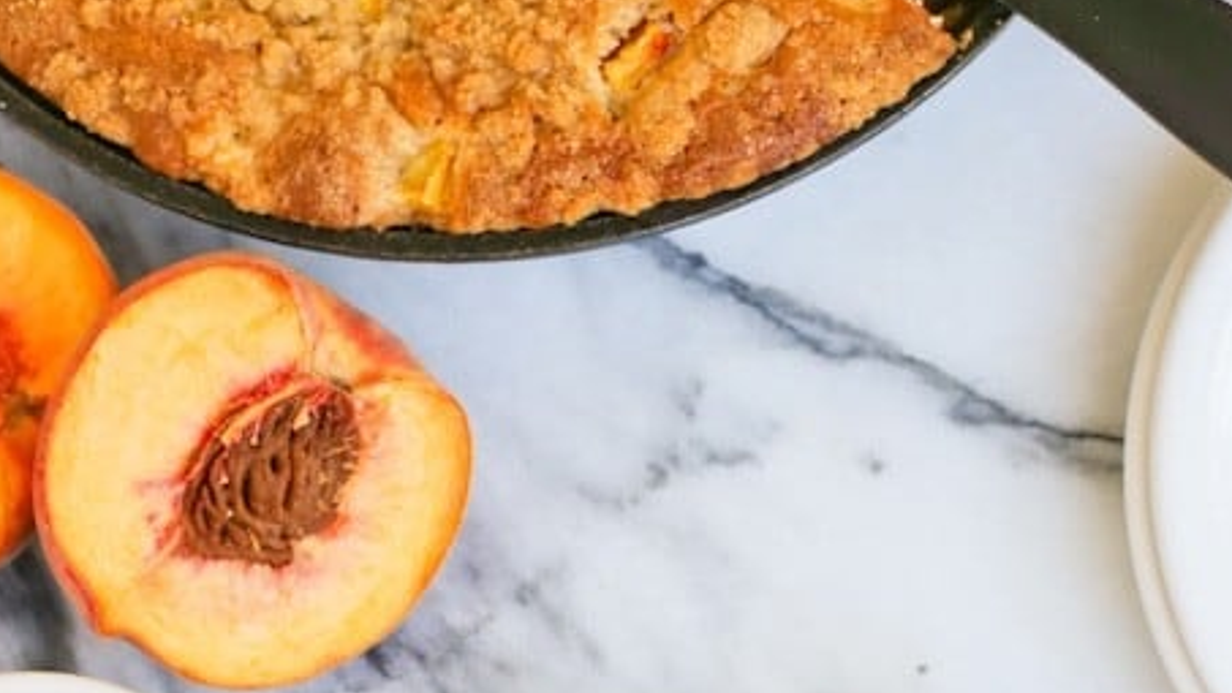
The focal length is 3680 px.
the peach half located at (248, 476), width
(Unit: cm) approximately 7.3 cm
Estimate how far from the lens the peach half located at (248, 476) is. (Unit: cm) approximately 64.1 cm
